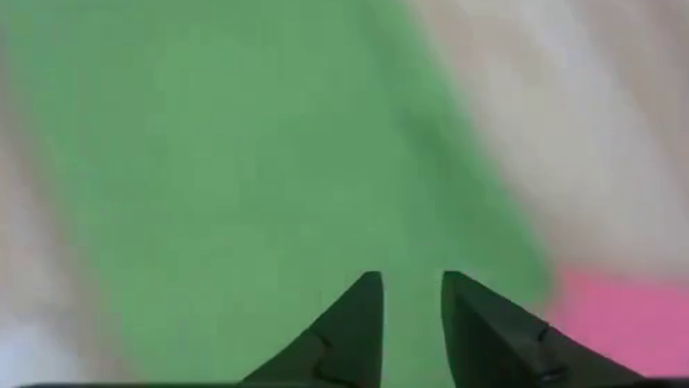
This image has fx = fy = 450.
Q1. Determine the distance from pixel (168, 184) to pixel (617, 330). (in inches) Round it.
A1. approx 7 in

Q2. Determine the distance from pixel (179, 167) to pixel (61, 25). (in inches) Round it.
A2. approx 3 in

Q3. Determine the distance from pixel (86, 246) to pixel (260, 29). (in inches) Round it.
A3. approx 4 in

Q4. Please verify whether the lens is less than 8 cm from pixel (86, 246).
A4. No

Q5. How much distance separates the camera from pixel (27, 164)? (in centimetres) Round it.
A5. 19 cm.

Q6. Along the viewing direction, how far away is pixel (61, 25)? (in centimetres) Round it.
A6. Roughly 20 cm.

